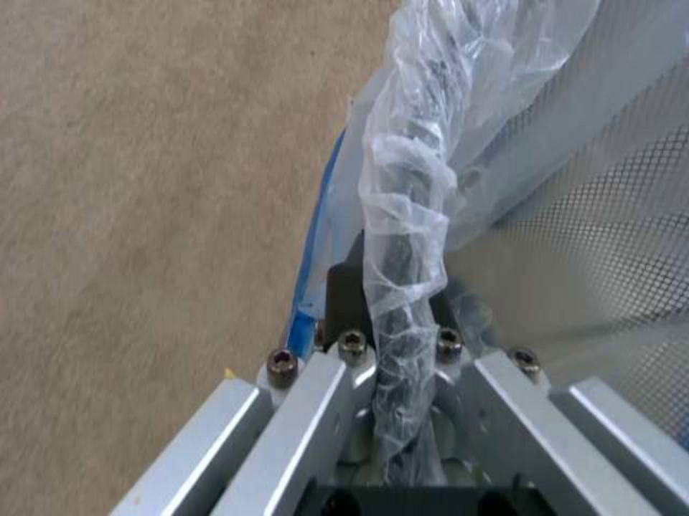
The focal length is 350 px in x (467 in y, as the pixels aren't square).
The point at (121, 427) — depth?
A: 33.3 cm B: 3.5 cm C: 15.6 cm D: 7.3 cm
A
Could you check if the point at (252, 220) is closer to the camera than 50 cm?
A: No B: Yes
B
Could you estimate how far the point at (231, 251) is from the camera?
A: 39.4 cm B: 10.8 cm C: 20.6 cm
A
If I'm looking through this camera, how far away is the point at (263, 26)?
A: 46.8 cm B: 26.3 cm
A
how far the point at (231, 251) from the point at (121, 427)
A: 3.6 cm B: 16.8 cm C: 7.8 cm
B
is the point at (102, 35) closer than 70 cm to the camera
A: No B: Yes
B
